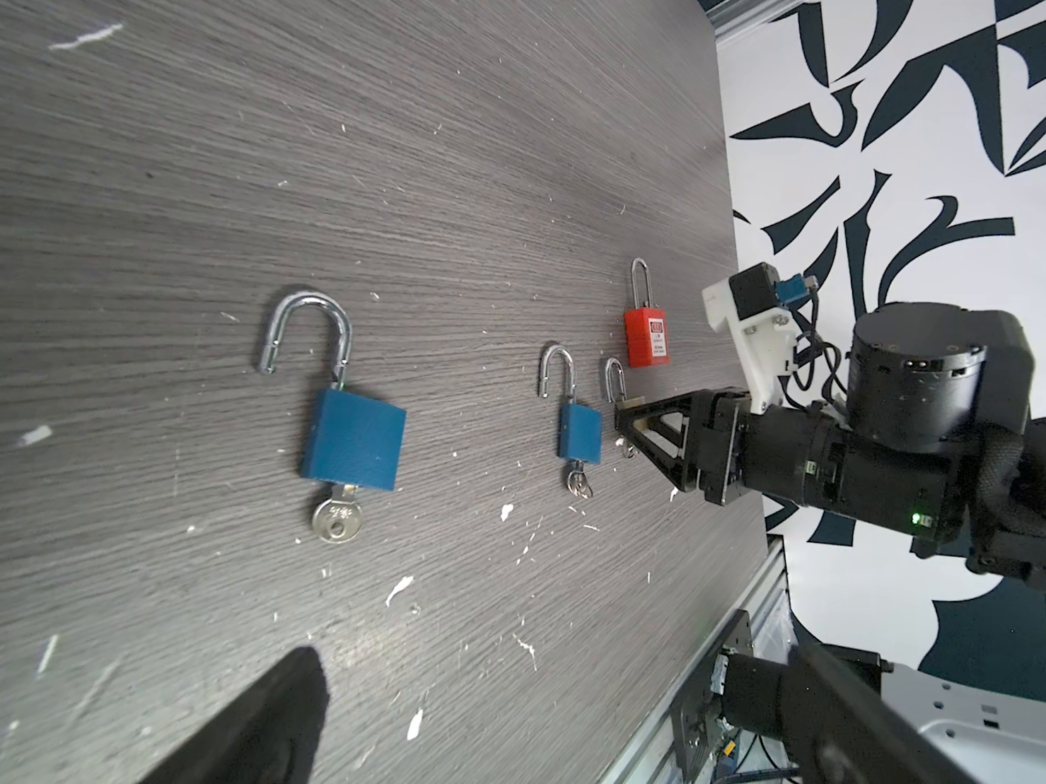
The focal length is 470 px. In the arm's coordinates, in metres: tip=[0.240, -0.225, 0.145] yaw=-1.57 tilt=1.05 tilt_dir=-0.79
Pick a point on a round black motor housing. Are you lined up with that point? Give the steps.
Round black motor housing: pixel (916, 360)
Going straight down, the gripper lands at: (544, 680)
Gap right in the image ≈ 0.194 m
Gap up in the image ≈ 0.092 m
Image right, in the arm's axes = (cos(yaw), sin(yaw)) = (cos(-1.57), sin(-1.57)) = (0.001, -1.000)
Image up, in the arm's axes = (-sin(yaw), cos(yaw)) = (1.000, 0.001)
Move = gap right * image right + gap up * image up = 0.194 * (0.001, -1.000) + 0.092 * (1.000, 0.001) = (0.092, -0.194) m
New position = tip + move = (0.240, -0.225) + (0.092, -0.194) = (0.332, -0.419) m
Distance to move = sqrt(0.092^2 + (-0.194)^2) = 0.215 m
Lined up (within 0.02 m)? 0.215 >= 0.02, so no
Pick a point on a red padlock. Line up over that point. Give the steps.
Red padlock: pixel (648, 340)
Going straight down, the gripper lands at: (544, 680)
Gap right in the image ≈ 0.271 m
Gap up in the image ≈ 0.157 m
Image right, in the arm's axes = (cos(yaw), sin(yaw)) = (cos(-1.57), sin(-1.57)) = (0.001, -1.000)
Image up, in the arm's axes = (-sin(yaw), cos(yaw)) = (1.000, 0.001)
Move = gap right * image right + gap up * image up = 0.271 * (0.001, -1.000) + 0.157 * (1.000, 0.001) = (0.157, -0.271) m
New position = tip + move = (0.240, -0.225) + (0.157, -0.271) = (0.397, -0.496) m
Distance to move = sqrt(0.157^2 + (-0.271)^2) = 0.313 m
Already lined up (within 0.02 m)? 0.313 >= 0.02, so no
